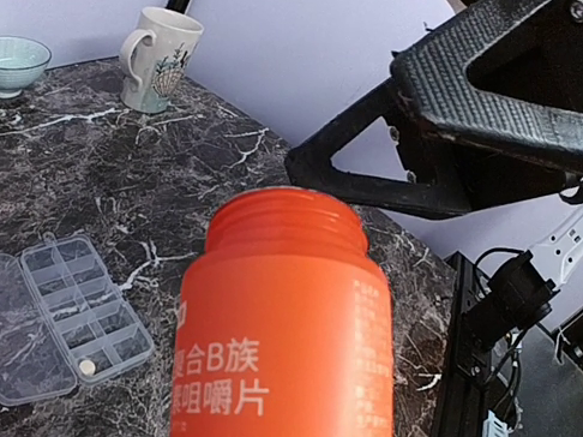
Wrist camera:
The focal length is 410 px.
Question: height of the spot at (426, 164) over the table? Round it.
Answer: 9in

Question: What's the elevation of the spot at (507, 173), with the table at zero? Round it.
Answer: 10in

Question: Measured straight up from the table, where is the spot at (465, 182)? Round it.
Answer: 10in

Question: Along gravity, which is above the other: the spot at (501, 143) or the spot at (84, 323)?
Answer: the spot at (501, 143)

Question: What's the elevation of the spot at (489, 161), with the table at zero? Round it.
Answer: 10in

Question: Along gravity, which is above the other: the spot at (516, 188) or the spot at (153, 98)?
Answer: the spot at (516, 188)

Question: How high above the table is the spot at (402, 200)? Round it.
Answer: 9in

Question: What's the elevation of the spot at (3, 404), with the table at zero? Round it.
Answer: 0in

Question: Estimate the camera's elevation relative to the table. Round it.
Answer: 11in

